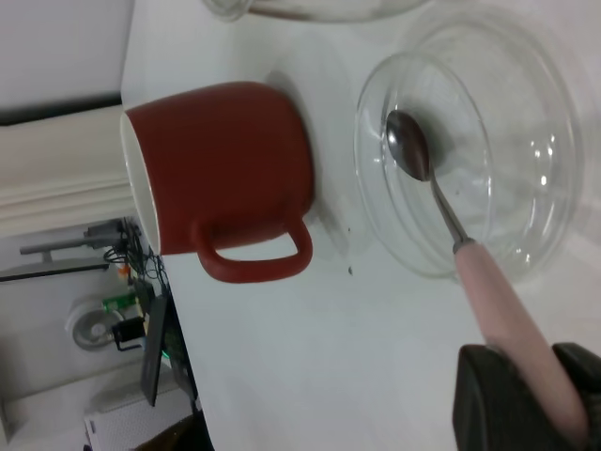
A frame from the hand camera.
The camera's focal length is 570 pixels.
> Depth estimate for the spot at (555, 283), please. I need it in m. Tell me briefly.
Roughly 0.178 m from the viewpoint.
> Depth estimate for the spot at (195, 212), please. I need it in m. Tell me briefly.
Roughly 0.285 m from the viewpoint.
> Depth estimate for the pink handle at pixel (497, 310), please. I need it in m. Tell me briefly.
Roughly 0.123 m from the viewpoint.
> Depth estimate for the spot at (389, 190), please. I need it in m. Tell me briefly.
Roughly 0.250 m from the viewpoint.
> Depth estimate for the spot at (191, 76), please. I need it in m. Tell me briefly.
Roughly 0.508 m from the viewpoint.
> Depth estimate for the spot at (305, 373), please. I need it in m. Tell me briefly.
Roughly 0.416 m from the viewpoint.
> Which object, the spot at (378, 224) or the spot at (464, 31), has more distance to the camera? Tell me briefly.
That's the spot at (378, 224).
